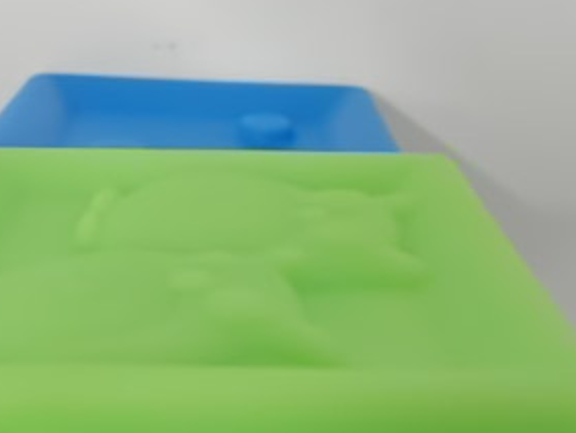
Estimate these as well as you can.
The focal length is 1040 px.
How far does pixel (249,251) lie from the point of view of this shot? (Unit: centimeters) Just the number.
8.7
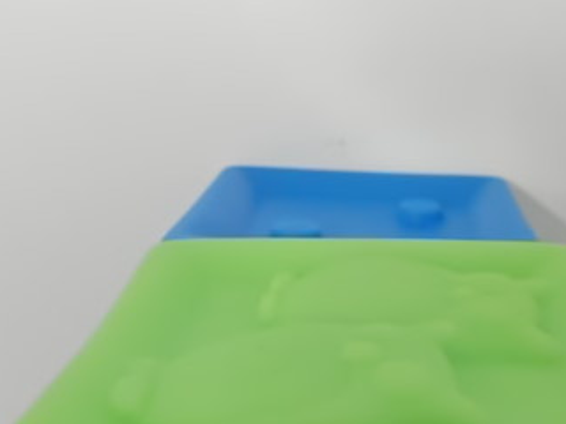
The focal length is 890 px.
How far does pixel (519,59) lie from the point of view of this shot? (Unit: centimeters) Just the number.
15.8
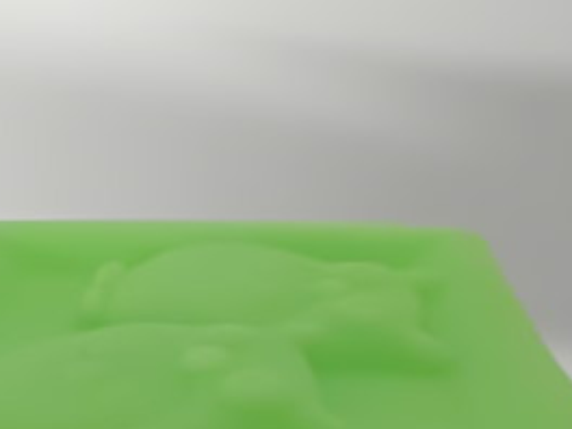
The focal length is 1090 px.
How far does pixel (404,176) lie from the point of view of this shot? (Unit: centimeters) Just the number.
23.5
